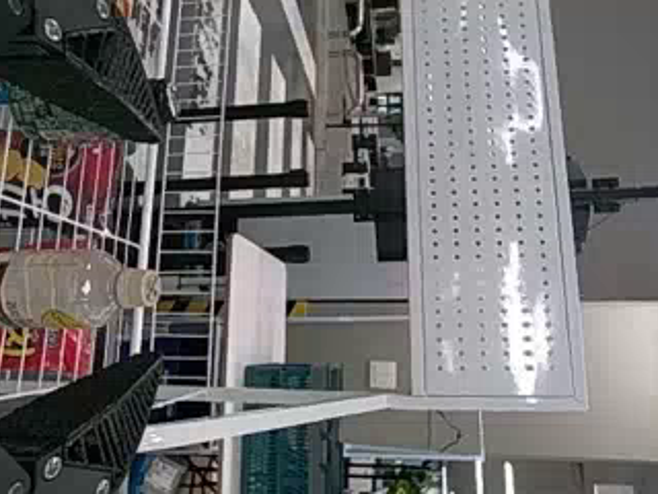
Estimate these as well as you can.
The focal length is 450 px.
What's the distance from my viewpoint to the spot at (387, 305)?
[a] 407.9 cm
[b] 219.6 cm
b
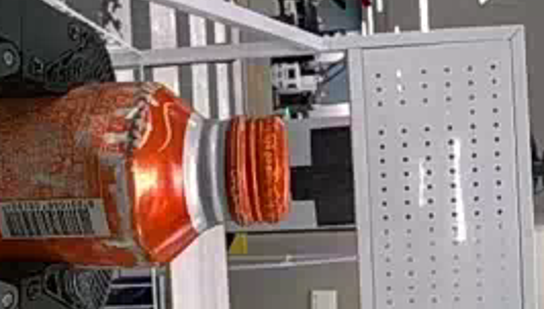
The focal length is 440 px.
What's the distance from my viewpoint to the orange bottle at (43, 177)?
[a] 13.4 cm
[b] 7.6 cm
a
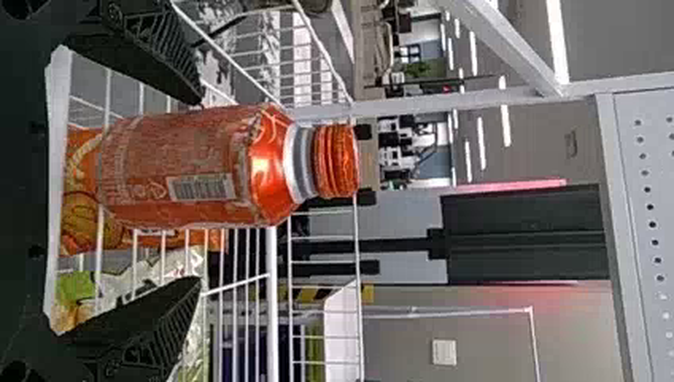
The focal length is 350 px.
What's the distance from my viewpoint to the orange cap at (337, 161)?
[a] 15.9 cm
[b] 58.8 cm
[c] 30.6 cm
a
